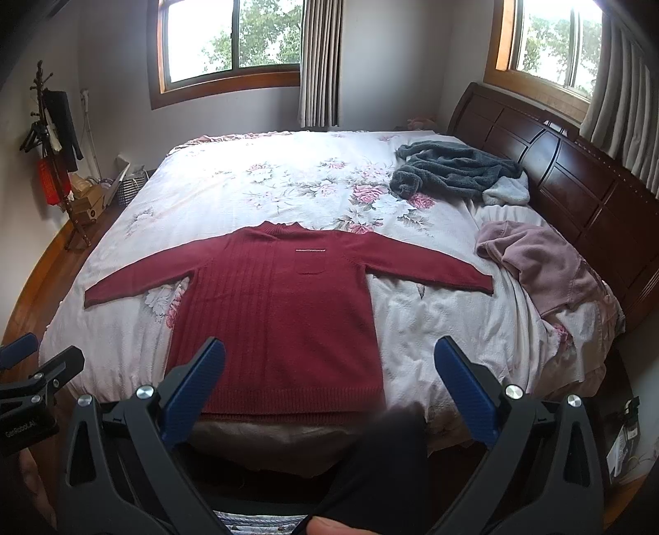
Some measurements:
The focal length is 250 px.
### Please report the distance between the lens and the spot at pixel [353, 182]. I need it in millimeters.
1051 mm

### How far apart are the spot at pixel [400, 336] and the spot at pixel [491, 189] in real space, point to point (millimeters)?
819 mm

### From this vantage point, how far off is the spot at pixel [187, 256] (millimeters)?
686 mm

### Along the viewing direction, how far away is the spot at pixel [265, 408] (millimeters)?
424 mm

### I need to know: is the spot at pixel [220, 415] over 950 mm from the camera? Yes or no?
no

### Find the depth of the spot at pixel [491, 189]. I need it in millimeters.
908 mm

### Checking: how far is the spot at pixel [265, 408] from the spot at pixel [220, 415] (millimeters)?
95 mm

